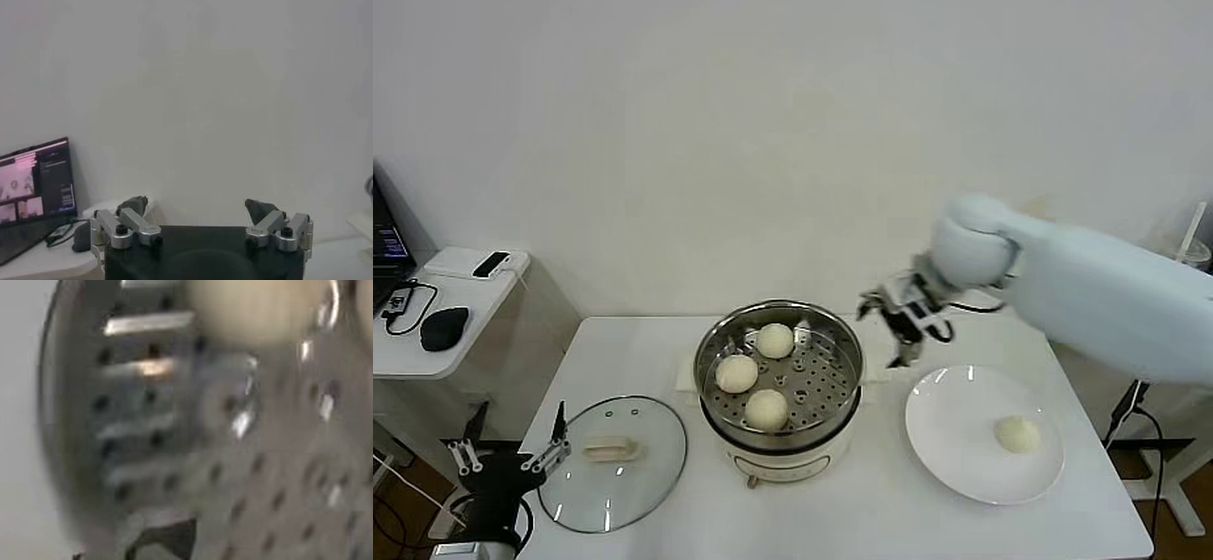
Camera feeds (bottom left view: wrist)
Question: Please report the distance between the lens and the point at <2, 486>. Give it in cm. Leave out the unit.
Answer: 44.7

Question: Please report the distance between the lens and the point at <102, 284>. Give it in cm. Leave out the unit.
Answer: 30.4

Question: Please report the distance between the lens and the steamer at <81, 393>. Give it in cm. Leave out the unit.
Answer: 30.9

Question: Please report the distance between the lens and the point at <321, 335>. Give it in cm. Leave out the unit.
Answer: 33.7

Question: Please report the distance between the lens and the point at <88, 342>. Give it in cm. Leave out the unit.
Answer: 30.7

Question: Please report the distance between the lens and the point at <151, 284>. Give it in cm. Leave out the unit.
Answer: 31.5

